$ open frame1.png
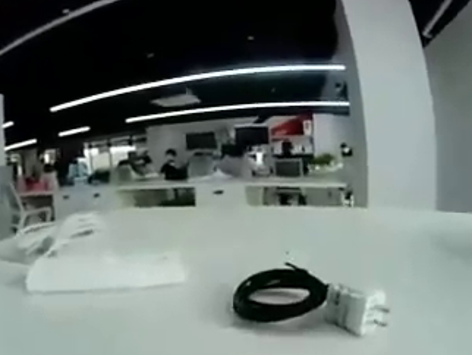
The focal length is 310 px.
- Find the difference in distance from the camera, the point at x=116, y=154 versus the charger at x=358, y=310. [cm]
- 450 cm
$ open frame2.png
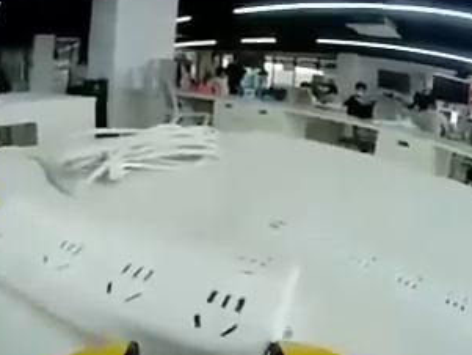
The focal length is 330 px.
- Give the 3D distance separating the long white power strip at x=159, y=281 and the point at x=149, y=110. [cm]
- 390 cm
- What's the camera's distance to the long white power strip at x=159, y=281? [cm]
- 15 cm
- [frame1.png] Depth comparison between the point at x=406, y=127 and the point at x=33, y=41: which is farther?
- the point at x=33, y=41
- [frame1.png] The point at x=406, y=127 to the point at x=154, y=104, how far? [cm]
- 380 cm
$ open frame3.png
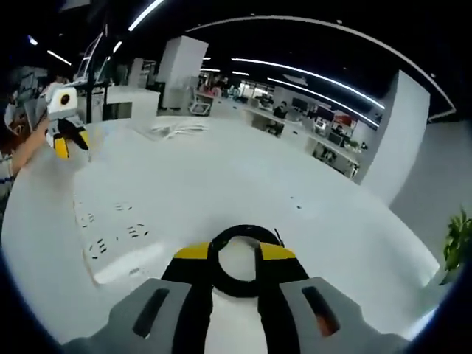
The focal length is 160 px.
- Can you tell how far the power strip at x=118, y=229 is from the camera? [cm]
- 16 cm
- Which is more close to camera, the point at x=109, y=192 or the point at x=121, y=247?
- the point at x=121, y=247
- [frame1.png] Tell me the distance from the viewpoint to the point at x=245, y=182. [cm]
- 261 cm
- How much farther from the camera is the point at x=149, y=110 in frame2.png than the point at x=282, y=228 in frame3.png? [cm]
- 357 cm
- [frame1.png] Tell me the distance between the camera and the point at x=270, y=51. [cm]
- 418 cm
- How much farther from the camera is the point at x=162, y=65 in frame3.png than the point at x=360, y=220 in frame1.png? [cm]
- 271 cm
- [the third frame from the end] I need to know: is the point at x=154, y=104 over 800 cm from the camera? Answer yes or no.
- no
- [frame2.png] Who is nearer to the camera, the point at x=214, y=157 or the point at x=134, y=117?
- the point at x=214, y=157
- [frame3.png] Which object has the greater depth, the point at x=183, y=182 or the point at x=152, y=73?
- the point at x=152, y=73
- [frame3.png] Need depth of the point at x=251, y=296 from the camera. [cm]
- 13 cm
